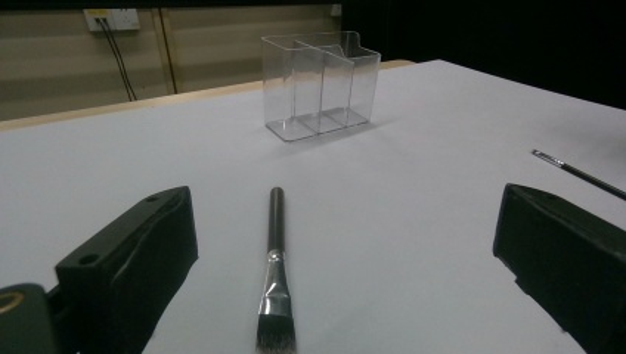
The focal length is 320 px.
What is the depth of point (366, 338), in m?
0.175
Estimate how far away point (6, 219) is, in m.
0.238
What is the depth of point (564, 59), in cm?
89.6
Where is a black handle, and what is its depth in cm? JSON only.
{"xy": [276, 195], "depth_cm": 26.2}
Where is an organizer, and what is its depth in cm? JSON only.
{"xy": [321, 70], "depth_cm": 33.1}
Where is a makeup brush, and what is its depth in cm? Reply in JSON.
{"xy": [275, 331], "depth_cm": 16.9}
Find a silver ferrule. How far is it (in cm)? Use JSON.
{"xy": [276, 298], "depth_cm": 18.4}
